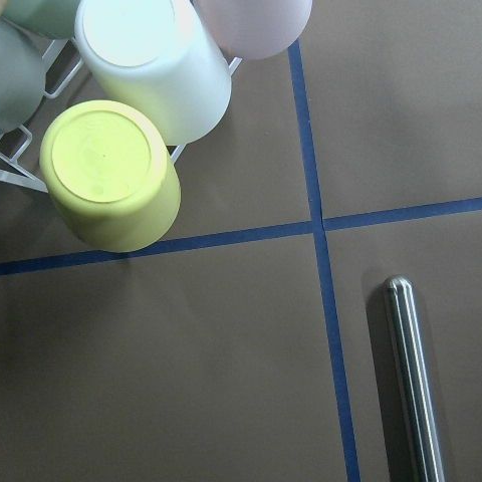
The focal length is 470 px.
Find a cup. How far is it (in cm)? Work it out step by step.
Pixel: (106, 165)
Opposite edges: (53, 200), (167, 151)
Span in pixels = √((167 - 53)² + (200 - 151)²) = 124 px
True span ≈ 5.7 cm
Distance = focal length · true span / span in pixels = 470 · 5.7 / 124 = 21.6 cm
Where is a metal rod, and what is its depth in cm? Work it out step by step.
Pixel: (399, 290)
Opposite edges: (403, 382), (428, 377)
Span in pixels = √((428 - 403)² + (382 - 377)²) = 25 px
True span ≈ 1.9 cm
Distance = focal length · true span / span in pixels = 470 · 1.9 / 25 = 35.7 cm
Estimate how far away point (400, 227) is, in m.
0.369
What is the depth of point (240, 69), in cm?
37.4
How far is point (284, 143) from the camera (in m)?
0.372
